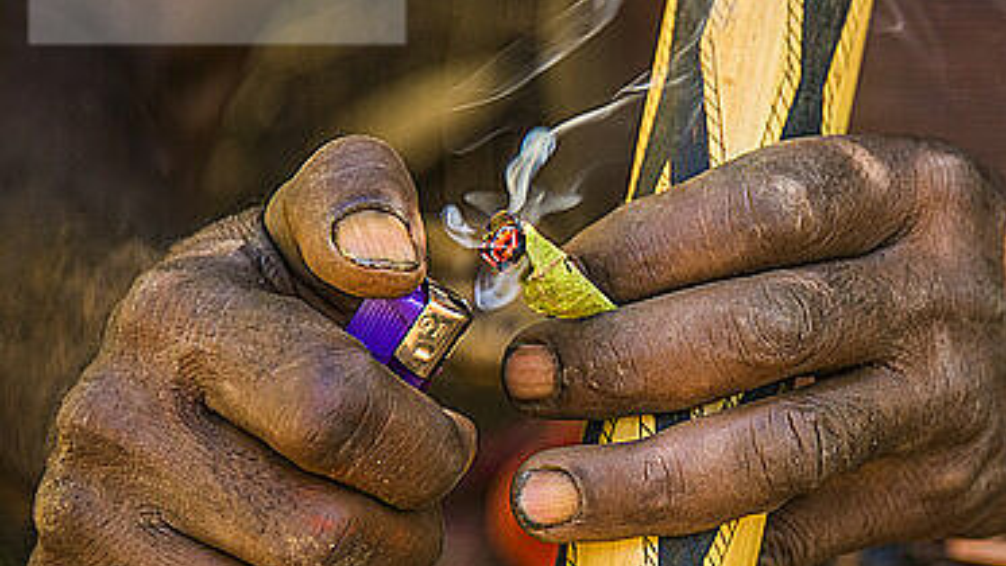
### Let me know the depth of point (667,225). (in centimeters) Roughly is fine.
55

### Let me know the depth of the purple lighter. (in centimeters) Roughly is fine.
55

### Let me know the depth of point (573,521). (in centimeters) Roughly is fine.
54

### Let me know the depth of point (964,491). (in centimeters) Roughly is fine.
60

